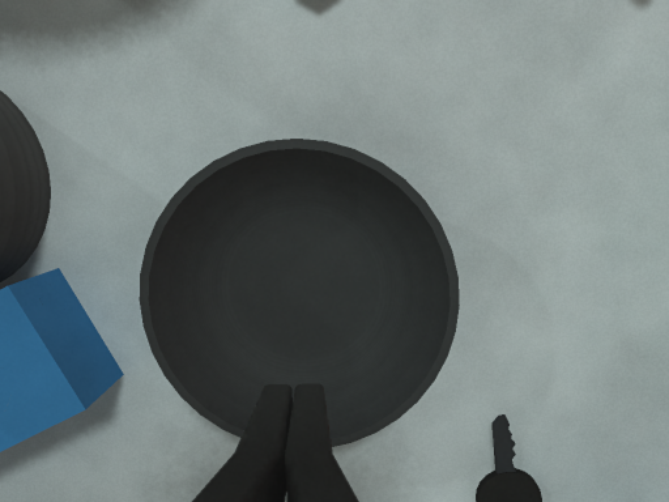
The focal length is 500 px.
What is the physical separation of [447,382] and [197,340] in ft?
0.308

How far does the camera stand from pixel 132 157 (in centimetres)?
17.9

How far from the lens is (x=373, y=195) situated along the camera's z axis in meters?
0.165

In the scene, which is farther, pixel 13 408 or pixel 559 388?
pixel 559 388

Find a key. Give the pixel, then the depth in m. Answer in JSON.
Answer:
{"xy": [505, 472], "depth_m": 0.192}

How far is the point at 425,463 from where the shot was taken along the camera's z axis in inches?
7.71

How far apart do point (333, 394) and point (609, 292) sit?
0.351ft

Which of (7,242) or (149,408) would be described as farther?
(149,408)

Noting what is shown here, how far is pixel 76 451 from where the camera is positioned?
200 millimetres

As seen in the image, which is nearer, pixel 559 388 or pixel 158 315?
pixel 158 315

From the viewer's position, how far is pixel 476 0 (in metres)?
0.167

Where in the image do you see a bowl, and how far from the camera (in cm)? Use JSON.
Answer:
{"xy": [299, 286], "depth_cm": 18.1}

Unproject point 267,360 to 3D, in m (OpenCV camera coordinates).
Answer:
(-0.025, 0.040, 0.185)

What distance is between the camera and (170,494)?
202 mm

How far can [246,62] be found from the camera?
0.173 metres

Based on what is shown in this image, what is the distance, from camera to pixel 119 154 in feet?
0.589

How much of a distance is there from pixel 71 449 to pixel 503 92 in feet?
0.698

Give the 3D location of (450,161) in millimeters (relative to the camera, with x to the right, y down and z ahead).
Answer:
(41, -32, 176)

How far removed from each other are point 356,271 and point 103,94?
4.28 inches
